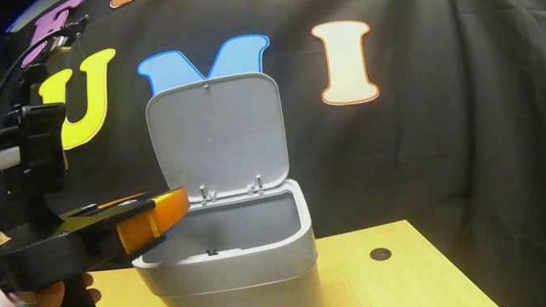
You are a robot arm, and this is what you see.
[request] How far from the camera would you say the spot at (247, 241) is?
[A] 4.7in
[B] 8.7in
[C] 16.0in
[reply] [C]
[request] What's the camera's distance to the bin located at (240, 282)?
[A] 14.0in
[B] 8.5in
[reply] [B]
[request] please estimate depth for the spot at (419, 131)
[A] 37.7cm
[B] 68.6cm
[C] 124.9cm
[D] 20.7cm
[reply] [B]
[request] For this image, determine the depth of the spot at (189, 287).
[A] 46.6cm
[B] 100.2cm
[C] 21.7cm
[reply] [C]
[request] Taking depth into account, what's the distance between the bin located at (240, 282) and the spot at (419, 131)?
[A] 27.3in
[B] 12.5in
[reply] [A]
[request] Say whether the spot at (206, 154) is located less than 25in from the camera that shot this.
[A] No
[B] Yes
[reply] [B]
